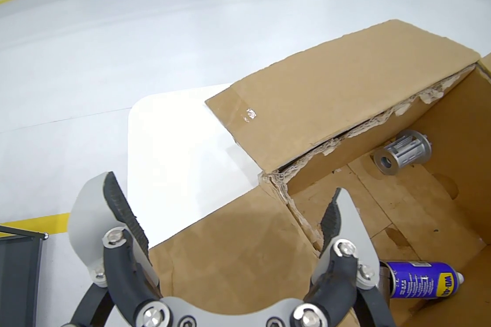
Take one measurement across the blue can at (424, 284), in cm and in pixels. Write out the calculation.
Real span: about 4.2 cm
Edge pixels: (424, 263), (424, 299)
Span in the image = 299 - 263 = 36 px
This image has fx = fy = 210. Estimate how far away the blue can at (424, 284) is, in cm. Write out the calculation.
Depth = focal length * real span / span in the image = 210 * 4.2 / 36 = 24.5 cm
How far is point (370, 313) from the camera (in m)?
0.07
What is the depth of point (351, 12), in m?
1.50
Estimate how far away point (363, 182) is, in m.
0.32
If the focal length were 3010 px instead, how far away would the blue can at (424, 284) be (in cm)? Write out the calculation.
Depth = focal length * real span / span in the image = 3010 * 4.2 / 36 = 351.2 cm
